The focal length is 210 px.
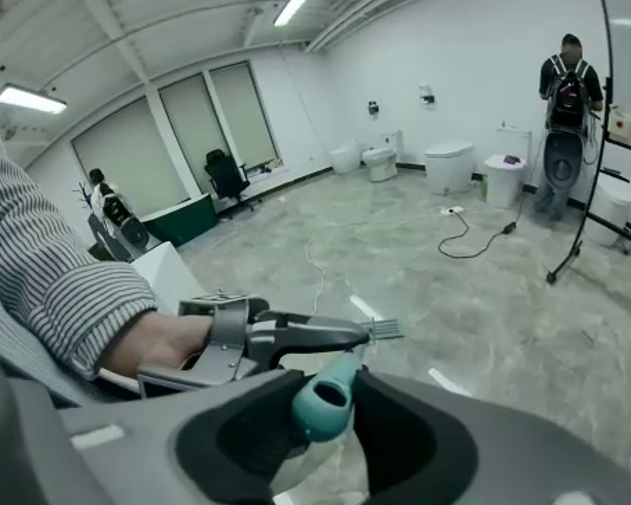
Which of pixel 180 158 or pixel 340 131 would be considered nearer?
pixel 180 158

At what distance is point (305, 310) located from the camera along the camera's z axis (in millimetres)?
1260

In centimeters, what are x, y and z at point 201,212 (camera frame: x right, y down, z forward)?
(-186.7, -66.5, 323.3)

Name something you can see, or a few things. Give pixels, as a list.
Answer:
- person [565,122]

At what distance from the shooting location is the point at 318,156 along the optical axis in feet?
14.160

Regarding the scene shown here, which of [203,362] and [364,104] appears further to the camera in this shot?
[364,104]

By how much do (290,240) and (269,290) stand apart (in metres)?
0.720

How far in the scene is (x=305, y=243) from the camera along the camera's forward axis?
1985mm

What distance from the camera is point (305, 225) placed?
7.694ft

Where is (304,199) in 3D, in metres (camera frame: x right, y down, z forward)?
(-0.174, -0.825, 3.197)

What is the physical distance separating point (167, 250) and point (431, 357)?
1.643 meters

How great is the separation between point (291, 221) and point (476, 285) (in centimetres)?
205.9

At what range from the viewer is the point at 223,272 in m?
1.987

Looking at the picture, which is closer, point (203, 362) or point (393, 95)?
point (203, 362)

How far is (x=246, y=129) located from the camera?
367.1 cm

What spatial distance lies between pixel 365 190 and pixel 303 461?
2.884 meters

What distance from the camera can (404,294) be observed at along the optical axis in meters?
1.132

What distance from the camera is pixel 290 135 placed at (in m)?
3.953
